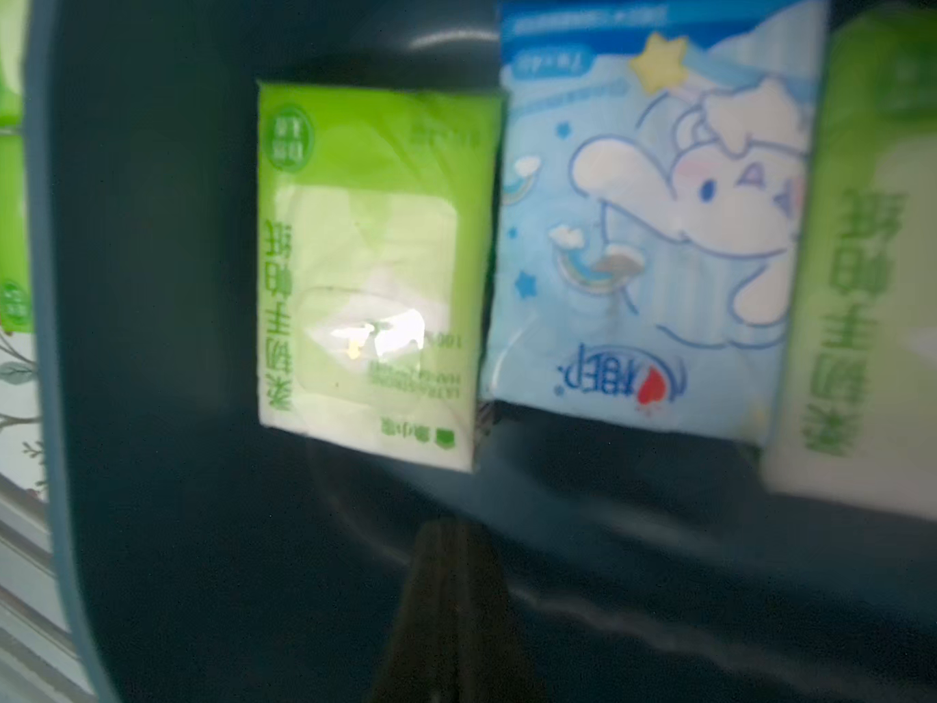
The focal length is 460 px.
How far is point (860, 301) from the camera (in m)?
0.071
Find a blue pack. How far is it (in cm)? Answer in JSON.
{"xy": [661, 87], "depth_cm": 7.5}
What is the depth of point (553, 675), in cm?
11.8
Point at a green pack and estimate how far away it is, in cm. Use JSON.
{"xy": [374, 164], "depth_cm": 8.7}
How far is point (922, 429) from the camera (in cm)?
7.1
